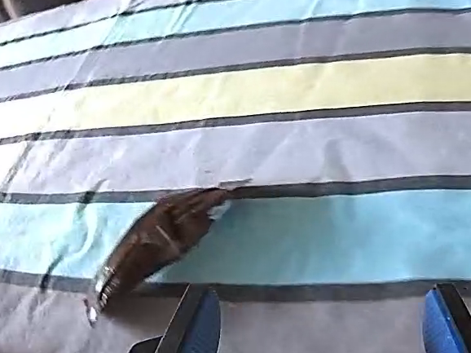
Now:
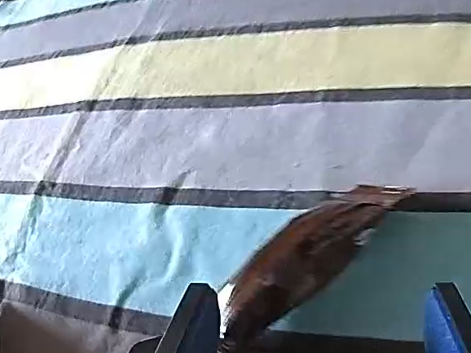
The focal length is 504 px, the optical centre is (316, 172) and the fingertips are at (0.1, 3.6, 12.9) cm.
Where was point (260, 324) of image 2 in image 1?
[137, 276]
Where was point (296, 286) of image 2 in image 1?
[164, 249]
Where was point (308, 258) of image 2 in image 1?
[171, 227]
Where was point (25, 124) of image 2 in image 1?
out of view
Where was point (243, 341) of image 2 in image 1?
[123, 289]
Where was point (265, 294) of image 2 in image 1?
[137, 253]
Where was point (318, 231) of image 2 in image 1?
[177, 208]
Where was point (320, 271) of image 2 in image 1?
[182, 237]
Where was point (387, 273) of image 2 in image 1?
[236, 239]
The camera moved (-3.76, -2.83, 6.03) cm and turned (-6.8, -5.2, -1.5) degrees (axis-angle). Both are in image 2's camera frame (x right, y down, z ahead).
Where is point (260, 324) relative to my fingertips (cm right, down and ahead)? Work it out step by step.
Same point in image 1: (137, 276)
Lens distortion: significant, but it mostly cancels in the depth
Corrected for the turn = (137, 276) rotated by (6.8, 5.2, 1.5) degrees = (188, 209)
Disparity in y = 209 - 324 = -115 px
Pixels from centre = 209 - 172 = 37 px
Depth = (focal length * move down - pixels from centre * move ahead) / disparity = (504 * (-2.83) - 37 * 6.03) / (-115) = (-1426.32 - 223.11) / (-115) = -1649.43 / (-115) = 14.3 cm
Right of the camera ≈ -1.7 cm
Down from the camera ≈ 4.5 cm
Offset = (right, down, depth) - fingertips = (-1.7, 4.5, 14.3) - (0.1, 3.6, 12.9) = (-1.8, 0.9, 1.4) cm
Between the fingers? maybe
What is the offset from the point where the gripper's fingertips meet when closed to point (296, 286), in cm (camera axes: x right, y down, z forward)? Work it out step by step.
Same point in image 1: (164, 249)
Lens distortion: small
Corrected for the turn = (164, 249) rotated by (6.8, 5.2, 1.5) degrees = (213, 184)
Disparity in y = 184 - 286 = -102 px
Pixels from centre = 184 - 172 = 12 px
Depth = (focal length * move down - pixels from centre * move ahead) / disparity = (504 * (-2.83) - 12 * 6.03) / (-102) = (-1426.32 - 72.36) / (-102) = -1498.68 / (-102) = 14.7 cm
Right of the camera = (x - centre x) * depth / focal length = (296 - 316) * 14.7 / 504 = -0.6 cm
Down from the camera = (y - centre y) * depth / focal length = (286 - 172) * 14.7 / 504 = 3.3 cm
Offset = (right, down, depth) - fingertips = (-0.6, 3.3, 14.7) - (0.1, 3.6, 12.9) = (-0.7, -0.3, 1.8) cm
Between the fingers? no
